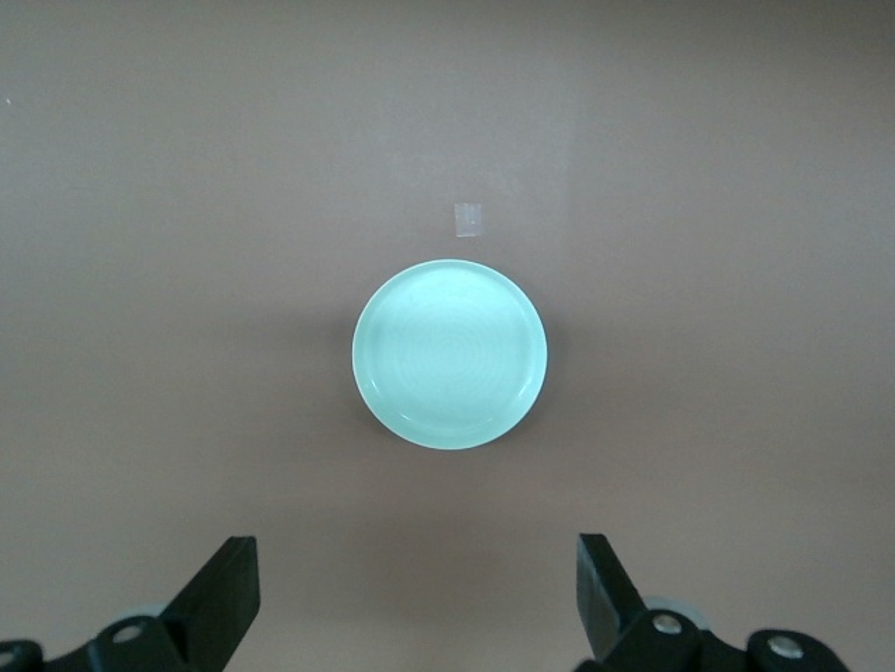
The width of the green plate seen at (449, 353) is 18.4 cm.
